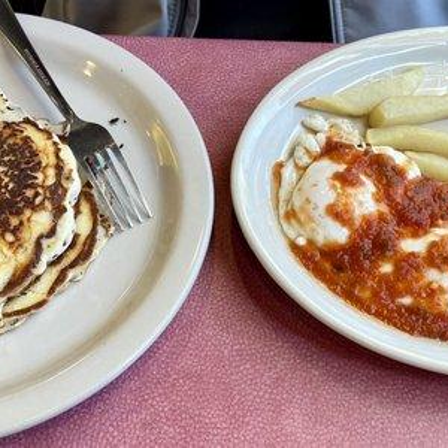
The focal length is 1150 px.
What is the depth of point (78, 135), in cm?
68.6
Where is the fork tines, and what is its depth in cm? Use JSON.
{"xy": [117, 188], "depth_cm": 66.9}
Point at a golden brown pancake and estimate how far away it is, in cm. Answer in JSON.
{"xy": [42, 284], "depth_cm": 62.3}
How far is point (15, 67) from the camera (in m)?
0.730
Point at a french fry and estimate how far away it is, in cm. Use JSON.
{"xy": [438, 144], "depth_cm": 70.1}
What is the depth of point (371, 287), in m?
0.634
